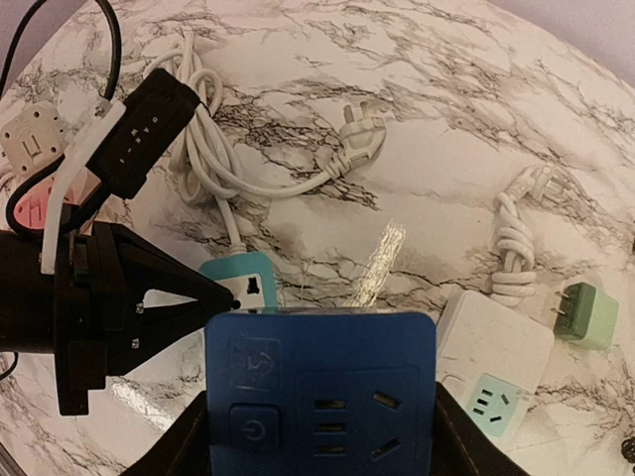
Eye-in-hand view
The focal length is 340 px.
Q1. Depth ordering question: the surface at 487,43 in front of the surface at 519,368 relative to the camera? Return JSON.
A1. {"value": false}

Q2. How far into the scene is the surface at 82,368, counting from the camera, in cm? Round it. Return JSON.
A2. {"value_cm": 10}

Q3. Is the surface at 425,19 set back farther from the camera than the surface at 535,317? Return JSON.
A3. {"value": true}

